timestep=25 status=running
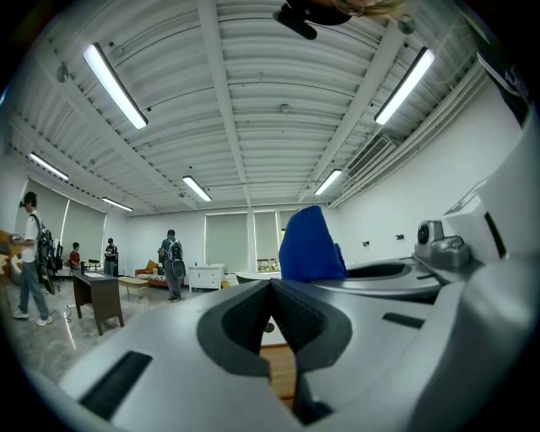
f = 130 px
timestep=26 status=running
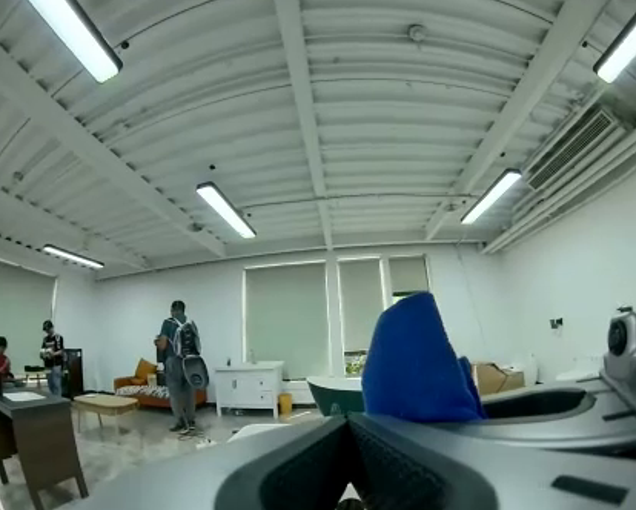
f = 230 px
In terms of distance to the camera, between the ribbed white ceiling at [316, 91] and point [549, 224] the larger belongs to point [549, 224].
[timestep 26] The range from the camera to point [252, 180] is 2.6 metres.
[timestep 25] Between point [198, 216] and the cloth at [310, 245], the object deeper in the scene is point [198, 216].
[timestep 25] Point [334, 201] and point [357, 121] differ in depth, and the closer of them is point [357, 121].
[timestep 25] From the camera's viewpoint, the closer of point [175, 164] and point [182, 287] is point [175, 164].
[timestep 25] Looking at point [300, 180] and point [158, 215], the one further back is point [158, 215].
